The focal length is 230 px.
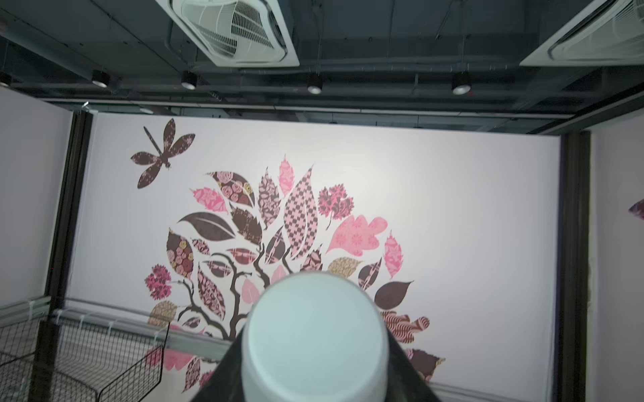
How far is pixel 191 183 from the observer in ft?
1.969

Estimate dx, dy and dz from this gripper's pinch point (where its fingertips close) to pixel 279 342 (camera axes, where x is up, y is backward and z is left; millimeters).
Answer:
(12, 34, 8)

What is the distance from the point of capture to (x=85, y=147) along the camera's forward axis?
650 millimetres

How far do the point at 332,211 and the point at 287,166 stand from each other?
0.152 metres

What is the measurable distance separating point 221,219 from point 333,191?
29.4 cm

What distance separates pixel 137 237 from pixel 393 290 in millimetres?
675

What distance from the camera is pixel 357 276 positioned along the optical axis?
519 mm

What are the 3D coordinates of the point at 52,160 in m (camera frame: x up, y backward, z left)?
(0.076, -0.610, 0.703)

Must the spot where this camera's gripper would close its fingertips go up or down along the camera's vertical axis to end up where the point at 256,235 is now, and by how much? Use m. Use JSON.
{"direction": "down", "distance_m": 0.054}

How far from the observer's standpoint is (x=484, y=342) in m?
0.469

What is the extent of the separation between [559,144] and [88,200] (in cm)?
117.7

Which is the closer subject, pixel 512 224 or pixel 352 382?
pixel 352 382

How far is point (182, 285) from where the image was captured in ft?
1.932

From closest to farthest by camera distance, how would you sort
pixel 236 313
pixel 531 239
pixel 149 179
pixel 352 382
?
pixel 352 382 < pixel 531 239 < pixel 236 313 < pixel 149 179

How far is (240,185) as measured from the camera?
578 mm

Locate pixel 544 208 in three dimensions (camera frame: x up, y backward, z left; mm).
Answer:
(-34, -462, -478)

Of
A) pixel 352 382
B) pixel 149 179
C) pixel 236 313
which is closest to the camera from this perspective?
pixel 352 382

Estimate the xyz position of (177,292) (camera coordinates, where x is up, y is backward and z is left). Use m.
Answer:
(-0.251, -0.590, 0.351)

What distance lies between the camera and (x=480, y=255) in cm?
47.8

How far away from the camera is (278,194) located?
1.838 feet

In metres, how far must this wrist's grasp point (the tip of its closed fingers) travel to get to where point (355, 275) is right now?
0.457

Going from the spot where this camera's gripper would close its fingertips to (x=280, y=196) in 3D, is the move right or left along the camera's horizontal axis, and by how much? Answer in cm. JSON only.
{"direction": "left", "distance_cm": 7.7}

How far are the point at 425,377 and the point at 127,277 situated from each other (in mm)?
775

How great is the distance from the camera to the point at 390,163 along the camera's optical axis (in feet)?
1.703

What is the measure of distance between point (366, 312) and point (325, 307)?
0.012 meters

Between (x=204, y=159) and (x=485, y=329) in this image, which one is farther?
(x=204, y=159)
